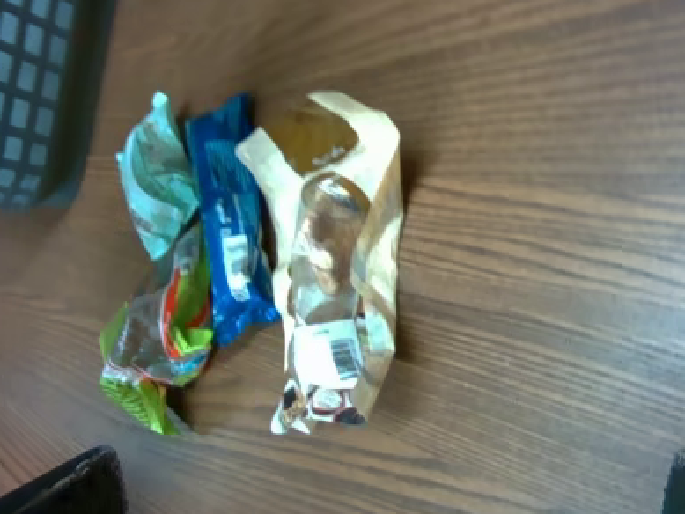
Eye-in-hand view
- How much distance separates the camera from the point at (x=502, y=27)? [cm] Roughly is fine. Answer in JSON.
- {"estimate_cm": 34}
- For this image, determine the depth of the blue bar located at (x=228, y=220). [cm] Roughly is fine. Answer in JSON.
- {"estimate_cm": 41}
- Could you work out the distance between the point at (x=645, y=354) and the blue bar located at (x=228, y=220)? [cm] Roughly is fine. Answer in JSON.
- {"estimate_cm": 28}
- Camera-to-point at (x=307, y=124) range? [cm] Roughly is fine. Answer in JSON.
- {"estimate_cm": 37}
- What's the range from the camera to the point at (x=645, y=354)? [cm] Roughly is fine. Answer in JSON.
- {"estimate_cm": 26}
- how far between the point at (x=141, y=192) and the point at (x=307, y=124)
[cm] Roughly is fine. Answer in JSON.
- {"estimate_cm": 17}
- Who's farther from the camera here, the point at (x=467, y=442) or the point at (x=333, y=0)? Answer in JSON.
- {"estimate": "point at (x=333, y=0)"}
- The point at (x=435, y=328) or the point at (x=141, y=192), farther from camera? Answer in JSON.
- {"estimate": "point at (x=141, y=192)"}
